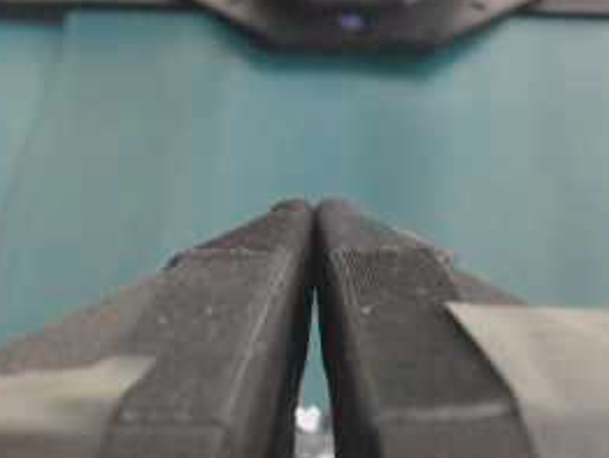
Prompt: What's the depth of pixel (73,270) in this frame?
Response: approx. 23.6 inches

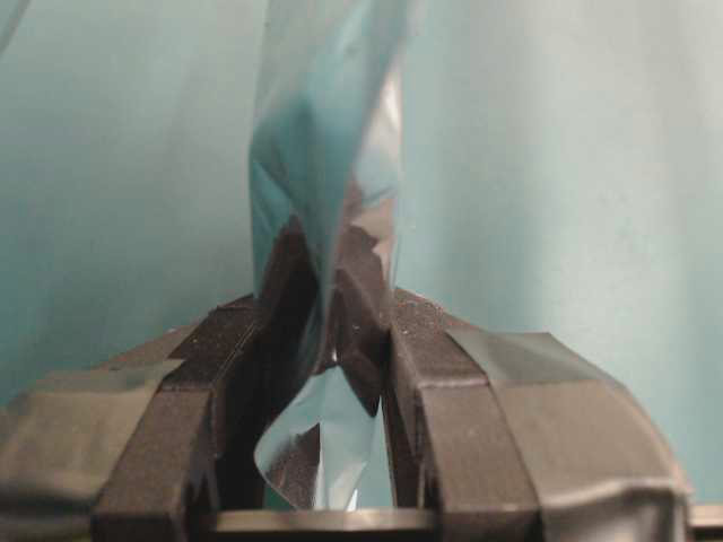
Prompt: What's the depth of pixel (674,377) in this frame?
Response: approx. 7.3 inches

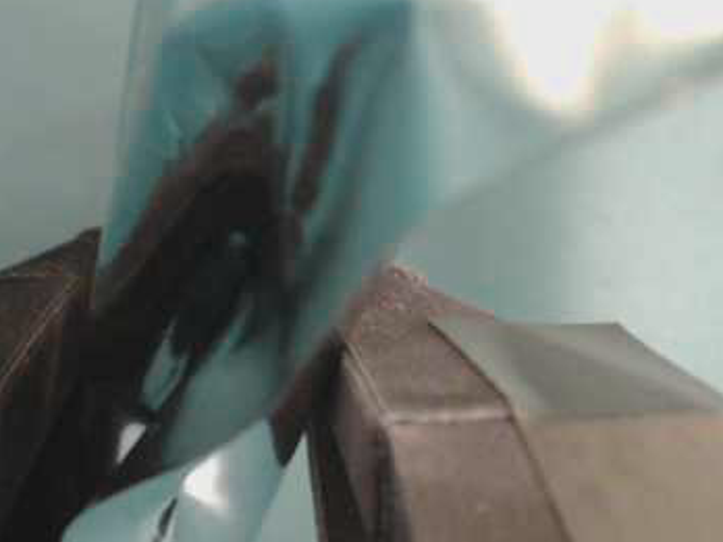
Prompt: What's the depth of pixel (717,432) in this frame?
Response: approx. 3.3 inches

